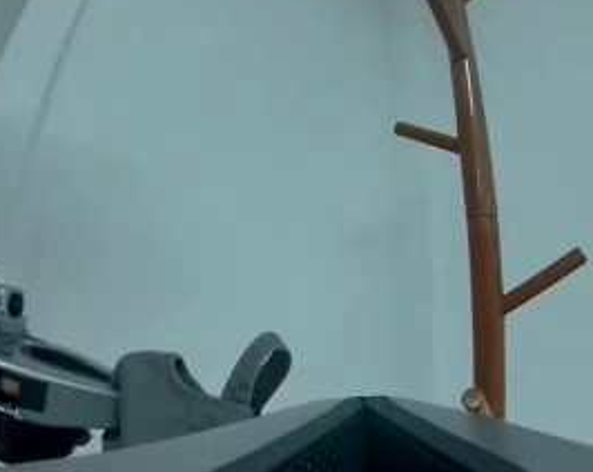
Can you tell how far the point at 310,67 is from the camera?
79.9 centimeters, roughly.
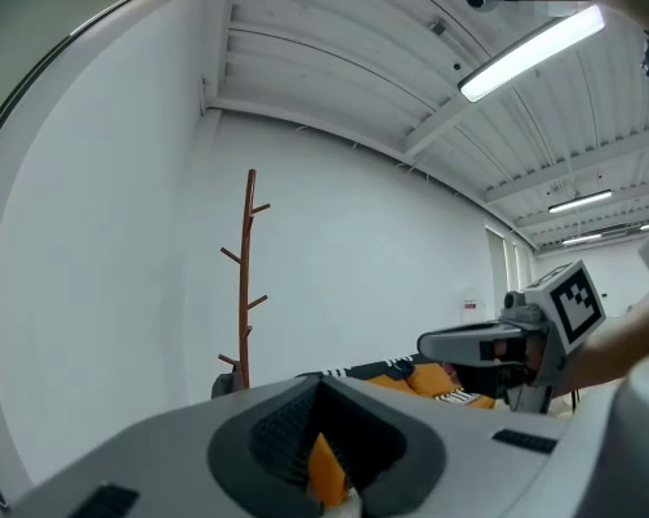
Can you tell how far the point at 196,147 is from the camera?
115.8 centimeters, roughly.
